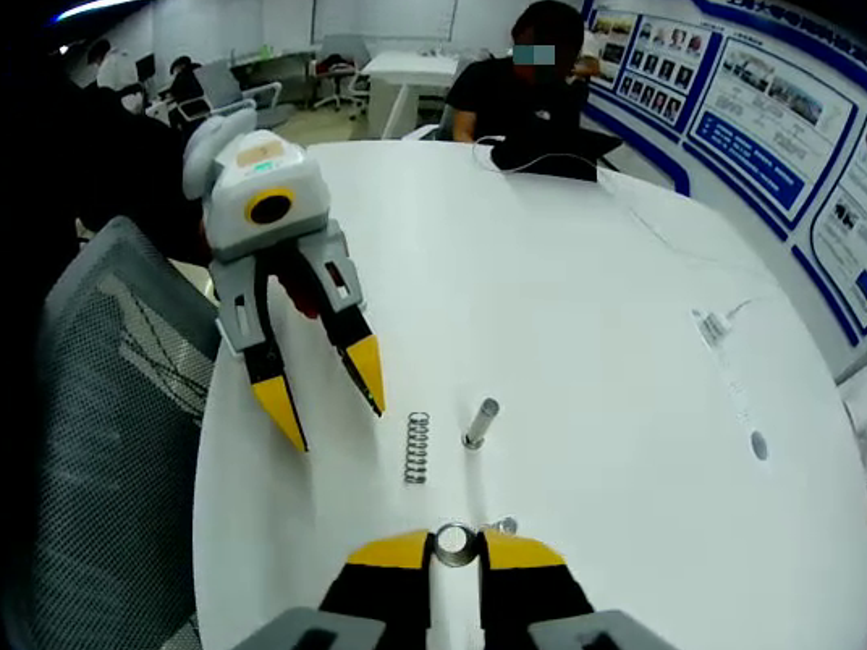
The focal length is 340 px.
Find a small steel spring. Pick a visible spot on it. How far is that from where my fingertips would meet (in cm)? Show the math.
Where the fingertips would meet: pixel (467, 529), depth ≈ 12.5 cm
Small steel spring: pixel (416, 445), depth ≈ 24.8 cm
Forward = object depth - fingertip depth = 24.8 - 12.5 = 12.3 cm
Right of the fingertips ≈ -3.4 cm
Down from the fingertips ≈ -0.8 cm
Distance = sqrt(forward^2 + right^2 + down^2) = sqrt(12.3^2 + (-3.4)^2 + (-0.8)^2) = 12.8 cm
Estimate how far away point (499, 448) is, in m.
0.26
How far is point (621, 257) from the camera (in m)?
0.44
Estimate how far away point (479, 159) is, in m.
0.55
